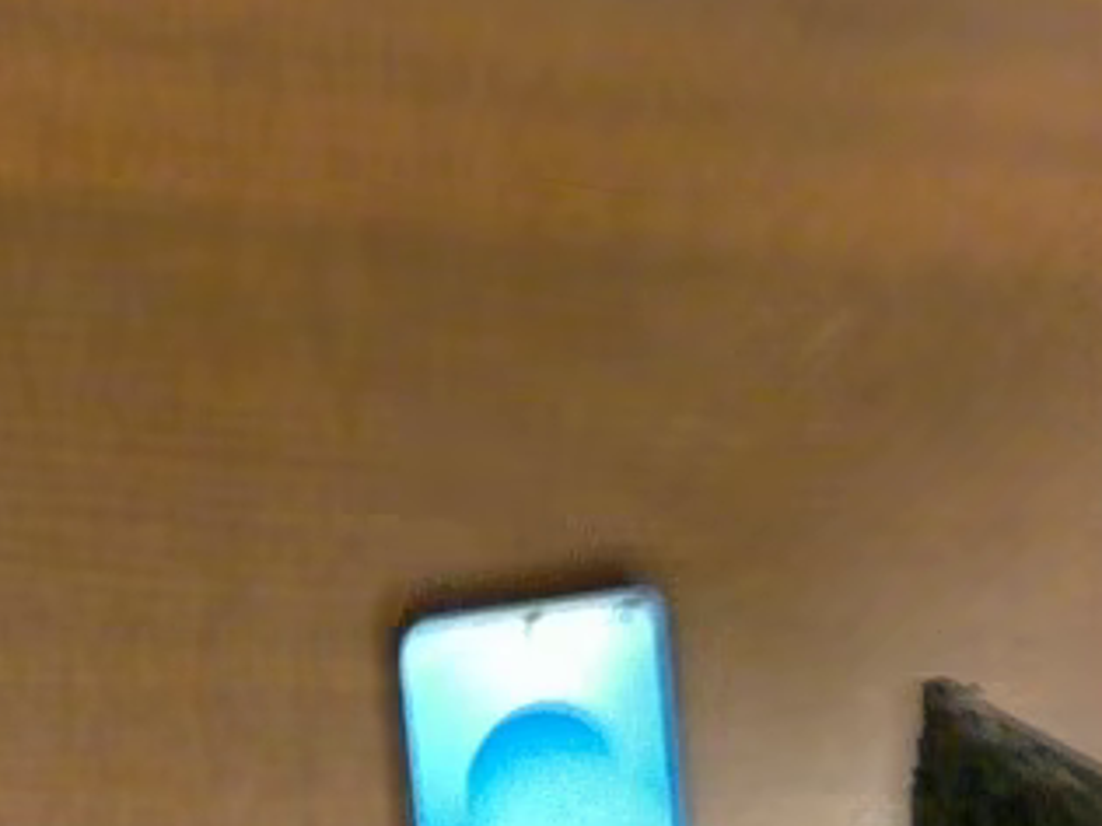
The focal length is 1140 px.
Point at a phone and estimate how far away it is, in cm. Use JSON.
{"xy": [533, 677], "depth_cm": 30.7}
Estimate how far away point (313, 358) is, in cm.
30.5
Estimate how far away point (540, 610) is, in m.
0.309
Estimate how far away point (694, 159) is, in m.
0.325
